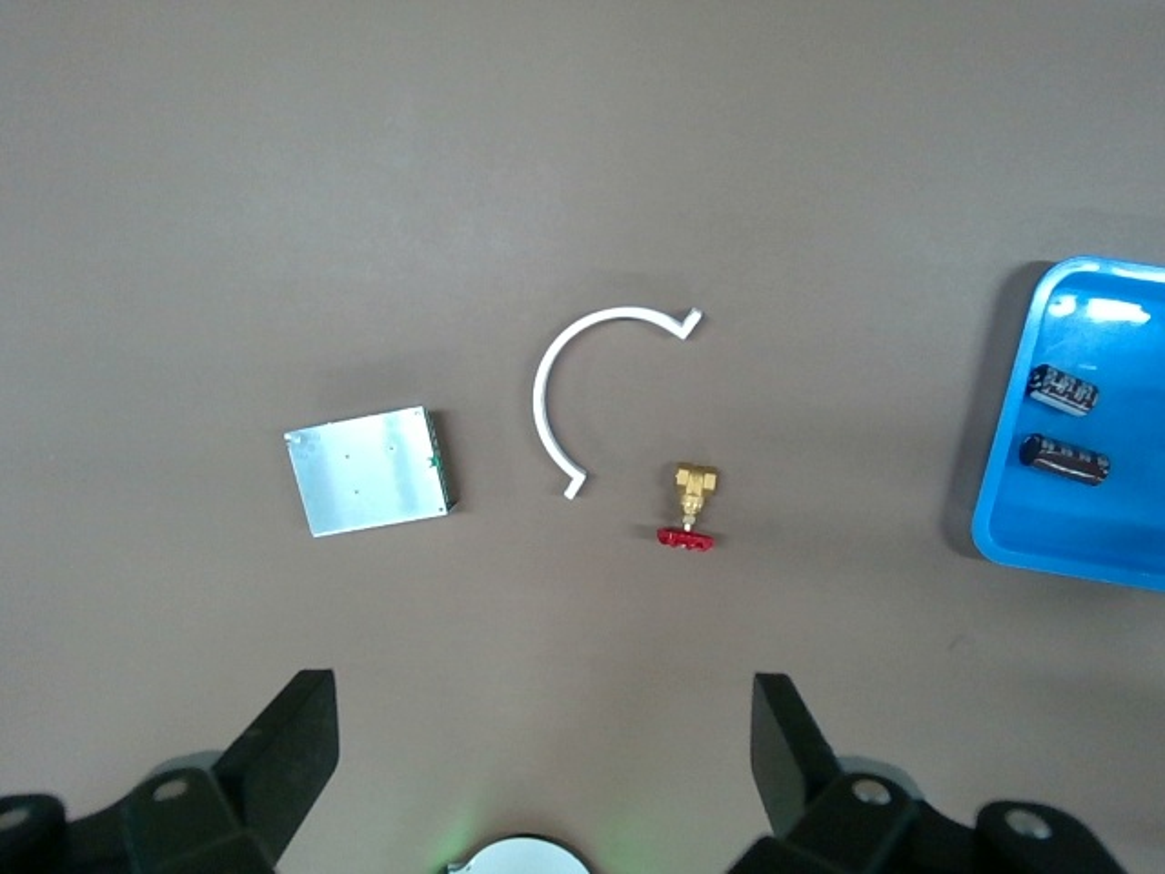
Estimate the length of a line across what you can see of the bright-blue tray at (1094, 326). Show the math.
Real size ≈ 26.4 cm
Edge pixels: (1068, 261), (1068, 574)
Size in the image = 574 - 261 = 313 px
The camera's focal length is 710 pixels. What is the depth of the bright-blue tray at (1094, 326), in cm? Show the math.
Depth = focal length * real size / size in the image = 710 * 26.4 / 313 = 59.9 cm
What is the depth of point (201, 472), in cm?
67.1
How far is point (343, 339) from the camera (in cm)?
63.9
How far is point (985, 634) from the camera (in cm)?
65.1
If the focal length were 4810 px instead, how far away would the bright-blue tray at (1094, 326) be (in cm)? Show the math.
Depth = focal length * real size / size in the image = 4810 * 26.4 / 313 = 405.7 cm
